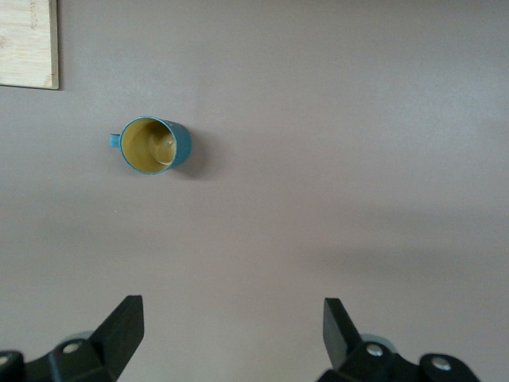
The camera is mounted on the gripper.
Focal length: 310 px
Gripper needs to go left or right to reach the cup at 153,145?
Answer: left
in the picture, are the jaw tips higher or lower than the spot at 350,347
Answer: higher
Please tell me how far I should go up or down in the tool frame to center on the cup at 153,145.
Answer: 97 millimetres up
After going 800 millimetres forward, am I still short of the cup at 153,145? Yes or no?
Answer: no
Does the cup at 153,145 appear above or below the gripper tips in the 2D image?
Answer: above
